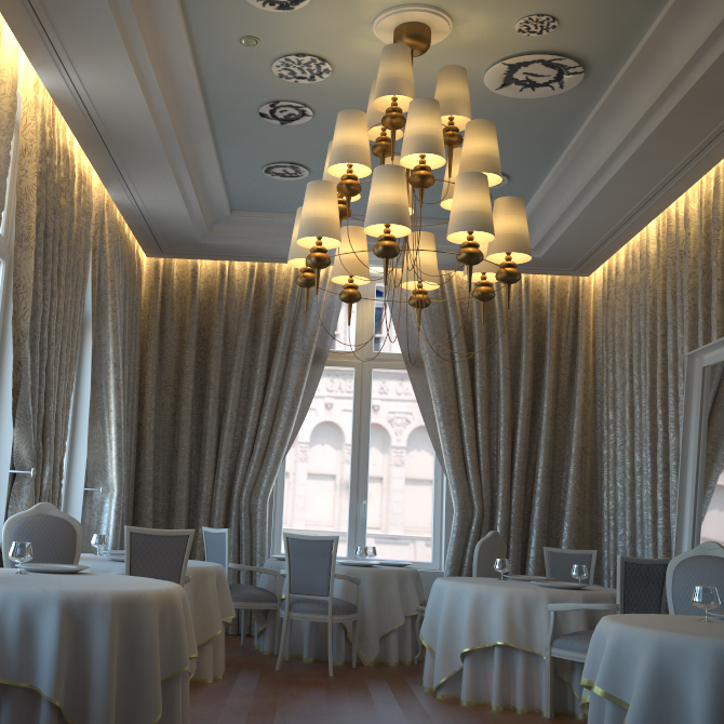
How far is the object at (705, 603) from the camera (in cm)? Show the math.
Endpoints: (706, 586), (706, 622)
Physical size: about 17.8 cm
Apparent size = 622 - 586 = 36 px
Focal length: about 960 px
Distance = focal length * physical size / apparent size = 960 * 17.8 / 36 = 474.7 cm
